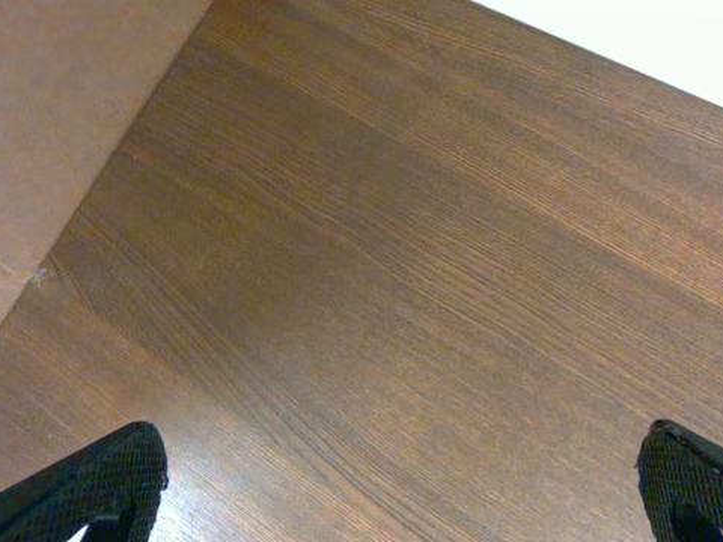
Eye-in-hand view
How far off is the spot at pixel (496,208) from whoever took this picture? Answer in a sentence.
The spot at pixel (496,208) lies at roughly 40.3 cm from the camera.
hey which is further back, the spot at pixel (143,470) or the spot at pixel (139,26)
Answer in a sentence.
Seen from the camera, of the spot at pixel (143,470) and the spot at pixel (139,26) the further one is the spot at pixel (139,26).
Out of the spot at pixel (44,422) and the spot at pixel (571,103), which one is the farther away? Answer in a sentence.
Of the spot at pixel (44,422) and the spot at pixel (571,103), the one sitting further away is the spot at pixel (44,422).
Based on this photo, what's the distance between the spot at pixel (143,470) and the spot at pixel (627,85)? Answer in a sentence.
As the crow flies, the spot at pixel (143,470) to the spot at pixel (627,85) is 44.5 cm.
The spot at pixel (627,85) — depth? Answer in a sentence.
The range from the camera to the spot at pixel (627,85) is 39.3 cm.
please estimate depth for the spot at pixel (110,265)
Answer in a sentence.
The spot at pixel (110,265) lies at roughly 49.0 cm from the camera.
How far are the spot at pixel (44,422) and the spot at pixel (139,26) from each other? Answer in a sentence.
The real-world distance between the spot at pixel (44,422) and the spot at pixel (139,26) is approximately 37.8 cm.
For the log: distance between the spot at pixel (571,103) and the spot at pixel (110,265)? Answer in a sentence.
The estimated distance from the spot at pixel (110,265) to the spot at pixel (571,103) is 44.9 cm.
